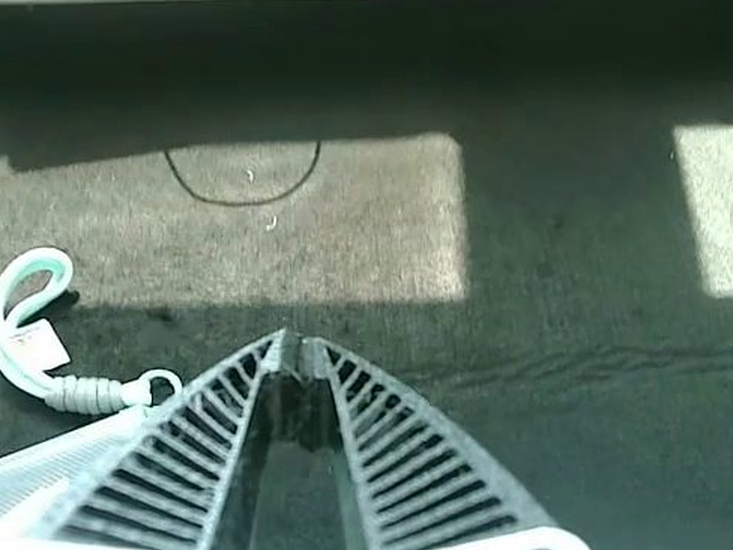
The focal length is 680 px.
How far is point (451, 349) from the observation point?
0.349m

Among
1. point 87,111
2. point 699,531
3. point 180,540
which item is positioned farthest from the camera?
point 87,111

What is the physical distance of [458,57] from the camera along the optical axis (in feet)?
1.449

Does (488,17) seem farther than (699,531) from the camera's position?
Yes

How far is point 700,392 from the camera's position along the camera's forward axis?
0.340 m

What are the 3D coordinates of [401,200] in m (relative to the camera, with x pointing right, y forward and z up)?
(0.020, 0.389, 0.042)

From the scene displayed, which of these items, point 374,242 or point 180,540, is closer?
point 180,540

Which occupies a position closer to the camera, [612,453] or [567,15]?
[612,453]

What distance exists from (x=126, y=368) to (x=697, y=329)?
0.943 ft

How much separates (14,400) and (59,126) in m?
0.173

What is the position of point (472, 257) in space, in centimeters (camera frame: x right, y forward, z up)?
(5.7, 37.3, 0.9)

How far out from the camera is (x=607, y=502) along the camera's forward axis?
317 mm

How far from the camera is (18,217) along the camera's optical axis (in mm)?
383

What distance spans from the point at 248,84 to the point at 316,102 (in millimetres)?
47

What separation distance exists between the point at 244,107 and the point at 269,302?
0.138 m

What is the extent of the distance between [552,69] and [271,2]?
0.200 metres

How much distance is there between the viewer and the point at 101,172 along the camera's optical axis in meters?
0.398

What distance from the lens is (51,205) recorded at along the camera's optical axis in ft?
1.268

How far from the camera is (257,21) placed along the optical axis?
462 millimetres

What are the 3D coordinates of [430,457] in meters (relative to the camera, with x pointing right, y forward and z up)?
(0.009, 0.099, -0.026)

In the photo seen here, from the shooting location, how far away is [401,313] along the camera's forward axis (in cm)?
35.7

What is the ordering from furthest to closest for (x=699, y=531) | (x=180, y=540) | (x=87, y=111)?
(x=87, y=111), (x=699, y=531), (x=180, y=540)

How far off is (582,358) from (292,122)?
0.214 meters
